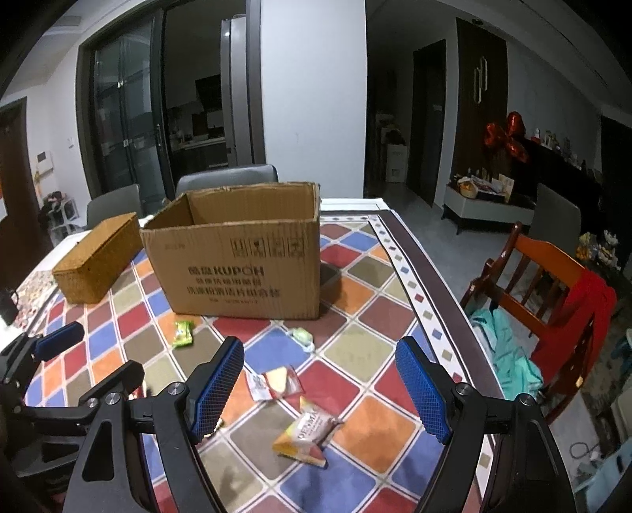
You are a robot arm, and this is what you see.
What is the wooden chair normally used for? Sitting on
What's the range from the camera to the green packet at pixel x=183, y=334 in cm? ~29.3cm.
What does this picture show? Black gripper jaws with blue pads reach over a colourful tile-patterned table holding a cardboard box, a woven basket and several small snack packets, with chairs and a living space around it.
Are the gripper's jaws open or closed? The gripper's jaws are open.
